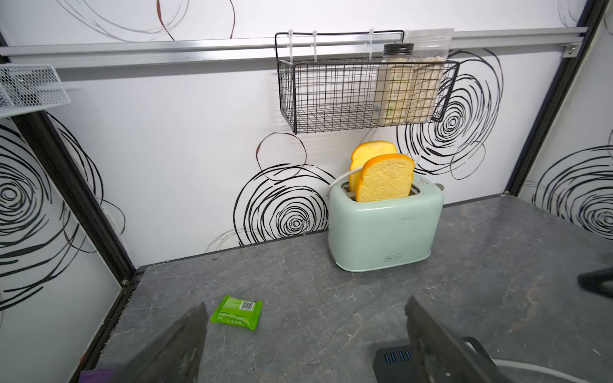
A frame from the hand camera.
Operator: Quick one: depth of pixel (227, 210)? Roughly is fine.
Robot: 21 inches
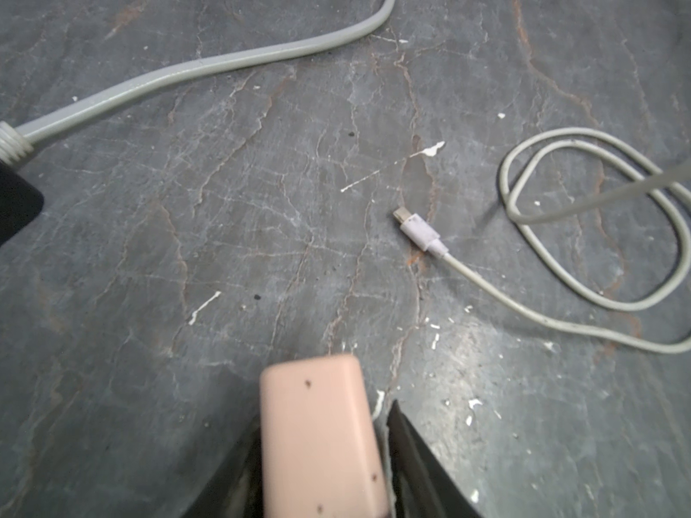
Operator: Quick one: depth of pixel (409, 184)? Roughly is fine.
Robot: 6 inches
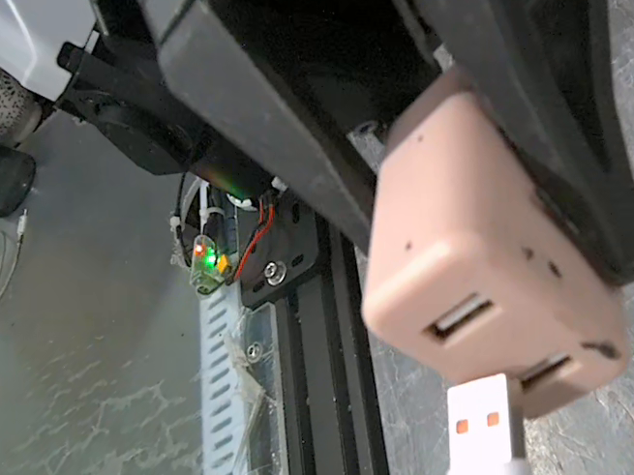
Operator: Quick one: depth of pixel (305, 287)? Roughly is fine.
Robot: 17 inches
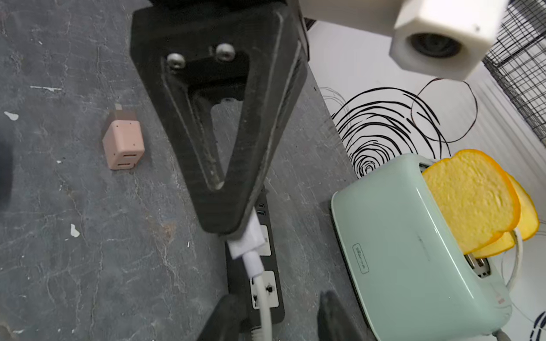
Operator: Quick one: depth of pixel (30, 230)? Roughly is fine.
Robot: 9 inches
